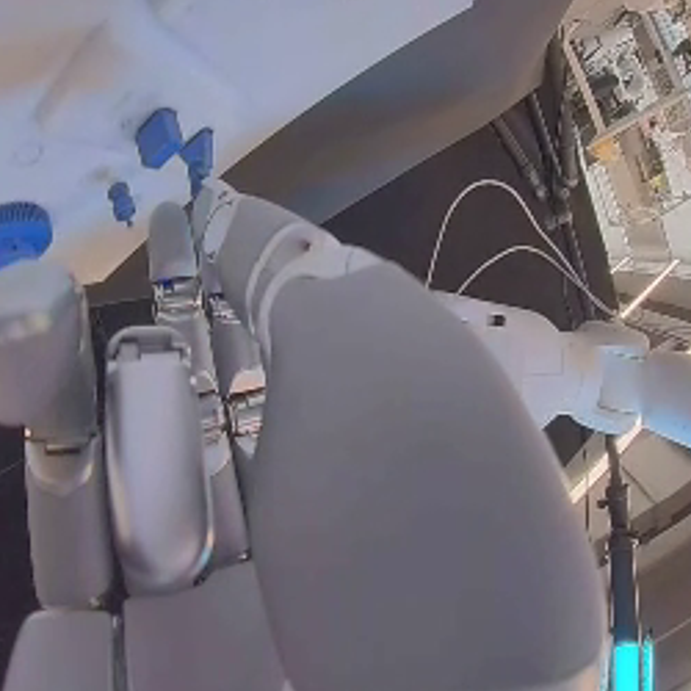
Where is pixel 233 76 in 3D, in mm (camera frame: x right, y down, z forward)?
(-59, -117, 175)

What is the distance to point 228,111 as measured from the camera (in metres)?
0.204

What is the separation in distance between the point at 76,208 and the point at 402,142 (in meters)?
0.406

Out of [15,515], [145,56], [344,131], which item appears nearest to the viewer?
[145,56]

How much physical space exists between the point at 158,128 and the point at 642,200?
3908mm

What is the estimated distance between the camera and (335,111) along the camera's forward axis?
295 millimetres

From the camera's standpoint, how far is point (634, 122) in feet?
7.644

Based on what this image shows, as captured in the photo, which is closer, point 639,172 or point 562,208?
point 562,208

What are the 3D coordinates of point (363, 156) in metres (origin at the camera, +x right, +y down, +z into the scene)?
(0.025, -0.195, 0.455)

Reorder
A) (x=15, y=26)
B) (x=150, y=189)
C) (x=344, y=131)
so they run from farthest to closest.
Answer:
(x=344, y=131) → (x=150, y=189) → (x=15, y=26)

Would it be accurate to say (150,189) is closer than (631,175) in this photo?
Yes

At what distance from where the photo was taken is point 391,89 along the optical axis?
0.999 feet

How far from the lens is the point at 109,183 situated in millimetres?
198

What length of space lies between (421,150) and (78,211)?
1.694 feet

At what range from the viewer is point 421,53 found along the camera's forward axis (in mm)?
266

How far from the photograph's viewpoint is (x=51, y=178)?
0.157 m

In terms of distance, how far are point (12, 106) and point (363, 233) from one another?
629 millimetres

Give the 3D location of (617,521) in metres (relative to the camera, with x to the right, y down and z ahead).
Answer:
(0.491, 0.253, 0.546)

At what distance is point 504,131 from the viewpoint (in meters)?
0.619

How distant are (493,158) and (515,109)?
0.105 metres

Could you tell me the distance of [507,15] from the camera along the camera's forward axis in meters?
0.259

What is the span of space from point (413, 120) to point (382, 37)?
0.213 m

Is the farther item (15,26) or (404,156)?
(404,156)
